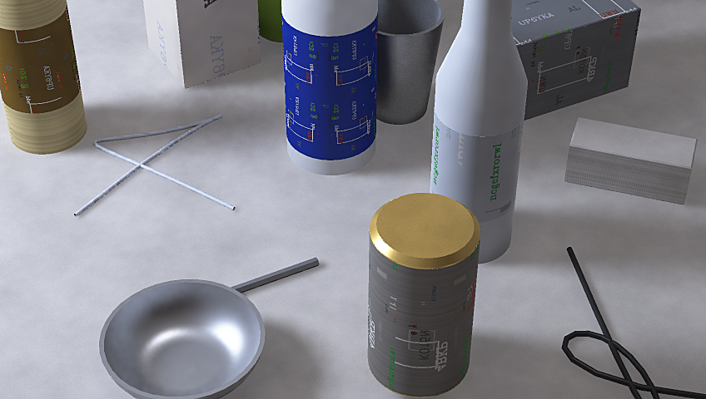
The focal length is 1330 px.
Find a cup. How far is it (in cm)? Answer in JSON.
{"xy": [406, 57], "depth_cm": 100.7}
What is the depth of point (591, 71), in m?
1.063
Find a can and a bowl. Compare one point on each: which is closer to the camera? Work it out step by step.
Can: at (421, 293), depth ≈ 77.9 cm
Bowl: at (182, 341), depth ≈ 87.6 cm
Compare the depths: 77.9 < 87.6
Answer: can
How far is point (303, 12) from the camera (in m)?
0.920
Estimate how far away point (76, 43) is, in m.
1.144
